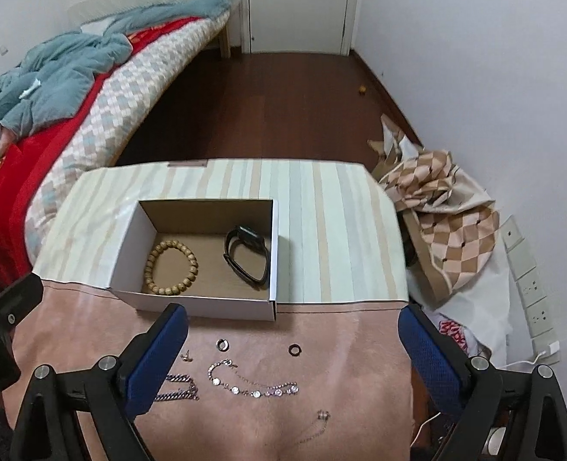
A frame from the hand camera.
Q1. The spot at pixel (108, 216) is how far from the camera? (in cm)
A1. Roughly 36 cm.

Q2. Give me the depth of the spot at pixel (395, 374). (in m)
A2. Looks like 0.25 m.

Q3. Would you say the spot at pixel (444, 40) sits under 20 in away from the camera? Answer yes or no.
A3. No

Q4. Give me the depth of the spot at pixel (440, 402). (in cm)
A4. I'd say 6 cm.

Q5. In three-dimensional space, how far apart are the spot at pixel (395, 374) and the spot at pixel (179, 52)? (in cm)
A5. The distance is about 121 cm.

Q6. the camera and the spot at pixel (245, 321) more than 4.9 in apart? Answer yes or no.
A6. Yes

